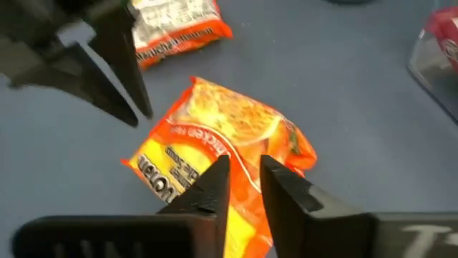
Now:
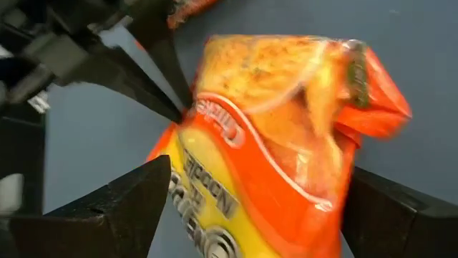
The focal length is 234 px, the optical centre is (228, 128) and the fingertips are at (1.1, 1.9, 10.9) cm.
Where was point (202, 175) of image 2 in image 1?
[188, 168]
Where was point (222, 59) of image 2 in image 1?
[213, 105]
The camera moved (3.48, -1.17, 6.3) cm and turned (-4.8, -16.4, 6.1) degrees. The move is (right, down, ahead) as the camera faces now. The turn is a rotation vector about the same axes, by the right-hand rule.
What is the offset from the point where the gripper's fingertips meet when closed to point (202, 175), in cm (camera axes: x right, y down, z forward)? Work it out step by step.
Same point in image 1: (188, 168)
Lens distortion: small
Without the rotation = (188, 168) rotated by (4.8, 16.4, -6.1) degrees = (259, 148)
Shift in x = 259 - 202 = 57 px
Pixels from centre = 259 - 228 = 31 px
Depth = (focal length * move right - pixels from centre * move ahead) / shift = (234 * 3.48 - 31 * 6.3) / 57 = (814.32 - 195.3) / 57 = 619.02 / 57 = 10.9 cm
Right of the camera = (x - centre x) * depth / focal length = (202 - 228) * 10.9 / 234 = -1.2 cm
Down from the camera = (y - centre y) * depth / focal length = (175 - 128) * 10.9 / 234 = 2.2 cm
From the fingertips = (right, down, depth) - fingertips = (-1.2, 2.2, 10.9) - (1.1, 1.9, 10.9) = (-2.3, 0.3, 0.0) cm
Between the fingers? maybe
